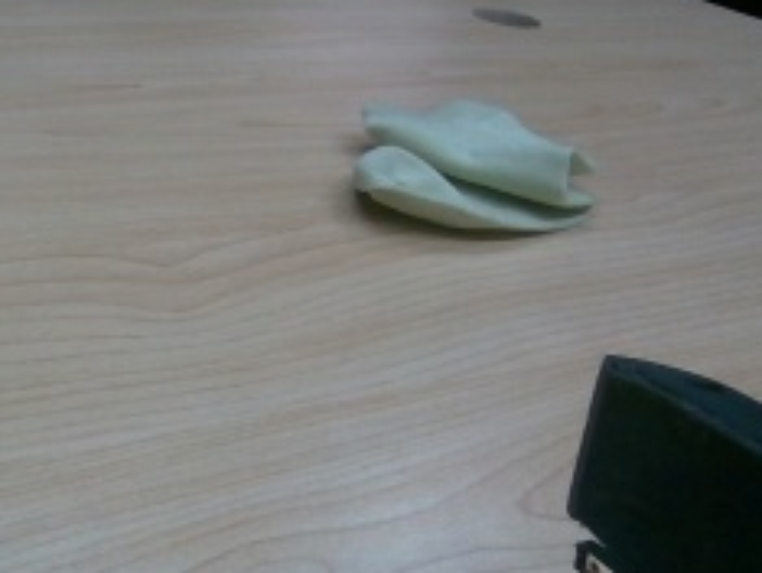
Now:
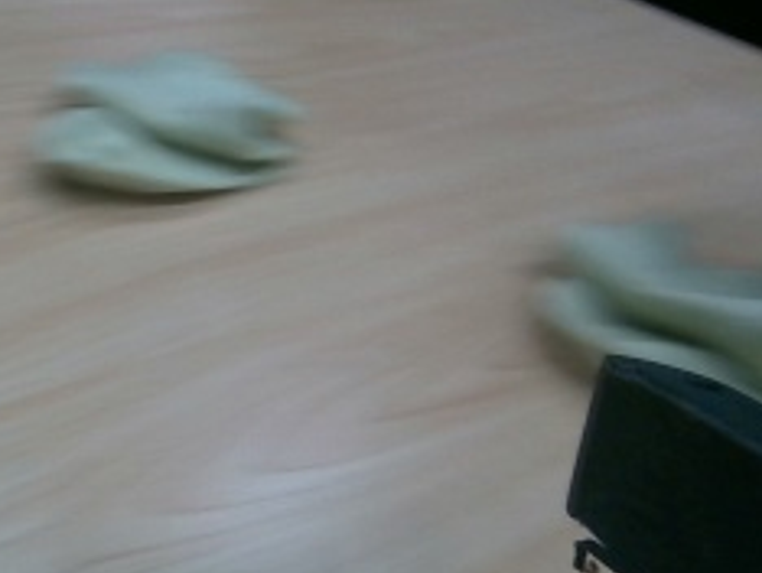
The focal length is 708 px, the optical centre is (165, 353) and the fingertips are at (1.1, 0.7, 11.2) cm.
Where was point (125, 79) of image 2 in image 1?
[417, 123]
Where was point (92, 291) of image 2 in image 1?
[420, 310]
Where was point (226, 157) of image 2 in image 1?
[535, 201]
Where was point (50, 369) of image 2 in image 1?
[392, 375]
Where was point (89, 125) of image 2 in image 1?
[398, 160]
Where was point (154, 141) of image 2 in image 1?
[456, 181]
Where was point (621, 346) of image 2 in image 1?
out of view
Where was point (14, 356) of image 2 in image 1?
[356, 359]
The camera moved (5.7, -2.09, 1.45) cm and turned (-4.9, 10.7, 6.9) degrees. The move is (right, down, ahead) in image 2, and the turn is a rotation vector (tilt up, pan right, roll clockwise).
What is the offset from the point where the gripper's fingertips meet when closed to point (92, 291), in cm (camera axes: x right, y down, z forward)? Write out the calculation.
Match in image 1: (420, 310)
Lens distortion: small
Corrected for the turn = (420, 310) rotated by (4.9, -10.7, -6.9) degrees = (270, 231)
Disparity in x = 270 - 92 = 178 px
Pixels from centre = 270 - 165 = 105 px
Depth = (focal length * move right - pixels from centre * move ahead) / disparity = (708 * 5.7 - 105 * 1.45) / 178 = (4035.6 - 152.25) / 178 = 3883.35 / 178 = 21.8 cm
Right of the camera = (x - centre x) * depth / focal length = (92 - 165) * 21.8 / 708 = -2.2 cm
Down from the camera = (y - centre y) * depth / focal length = (291 - 353) * 21.8 / 708 = -1.9 cm
Offset = (right, down, depth) - fingertips = (-2.2, -1.9, 21.8) - (1.1, 0.7, 11.2) = (-3.3, -2.6, 10.6) cm
Is that point where the fingertips would close? no
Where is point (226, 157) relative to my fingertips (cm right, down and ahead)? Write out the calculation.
Match in image 1: (535, 201)
Lens distortion: small
Corrected for the turn = (535, 201) rotated by (4.9, -10.7, -6.9) degrees = (364, 116)
Disparity in x = 364 - 226 = 138 px
Pixels from centre = 364 - 165 = 199 px
Depth = (focal length * move right - pixels from centre * move ahead) / disparity = (708 * 5.7 - 199 * 1.45) / 138 = (4035.6 - 288.55) / 138 = 3747.05 / 138 = 27.2 cm
Right of the camera = (x - centre x) * depth / focal length = (226 - 165) * 27.2 / 708 = 2.3 cm
Down from the camera = (y - centre y) * depth / focal length = (157 - 353) * 27.2 / 708 = -7.5 cm
Offset = (right, down, depth) - fingertips = (2.3, -7.5, 27.2) - (1.1, 0.7, 11.2) = (1.2, -8.2, 16.0) cm
Is that point where the fingertips would close? no
